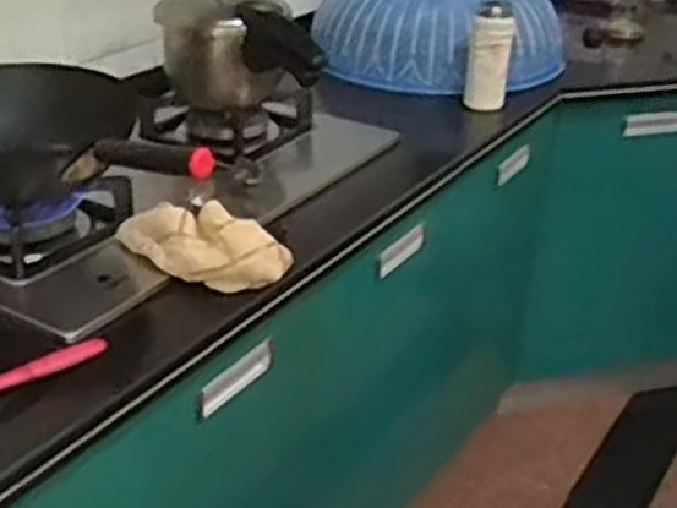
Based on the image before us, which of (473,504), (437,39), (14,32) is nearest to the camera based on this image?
(14,32)

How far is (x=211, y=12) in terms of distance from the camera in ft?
4.418

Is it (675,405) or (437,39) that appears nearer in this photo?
(437,39)

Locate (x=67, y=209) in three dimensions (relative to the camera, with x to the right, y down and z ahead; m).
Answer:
(-0.341, -0.056, 1.189)

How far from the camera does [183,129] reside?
1.432m

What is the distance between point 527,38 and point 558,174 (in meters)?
0.329

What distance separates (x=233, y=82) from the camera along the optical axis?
1382mm

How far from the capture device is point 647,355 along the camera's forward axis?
2.299m

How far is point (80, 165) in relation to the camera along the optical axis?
1.066 m

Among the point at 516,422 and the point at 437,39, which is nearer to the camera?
the point at 437,39

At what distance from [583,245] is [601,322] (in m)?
0.246

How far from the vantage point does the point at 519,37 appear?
170.9cm

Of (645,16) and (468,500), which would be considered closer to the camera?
(468,500)

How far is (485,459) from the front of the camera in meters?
2.043

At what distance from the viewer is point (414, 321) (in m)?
2.165

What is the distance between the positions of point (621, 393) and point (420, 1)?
3.638 ft

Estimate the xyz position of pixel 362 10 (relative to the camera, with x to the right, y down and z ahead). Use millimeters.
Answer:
(43, -440, 1758)

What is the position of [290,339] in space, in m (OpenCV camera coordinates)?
(-0.097, 0.174, 1.935)

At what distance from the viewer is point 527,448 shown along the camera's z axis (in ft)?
6.720

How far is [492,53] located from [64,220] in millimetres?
764

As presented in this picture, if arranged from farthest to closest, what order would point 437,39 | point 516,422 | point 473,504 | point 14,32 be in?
point 516,422, point 473,504, point 437,39, point 14,32

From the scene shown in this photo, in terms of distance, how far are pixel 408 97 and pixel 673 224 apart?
2.333 feet

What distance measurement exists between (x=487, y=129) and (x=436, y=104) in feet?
0.343
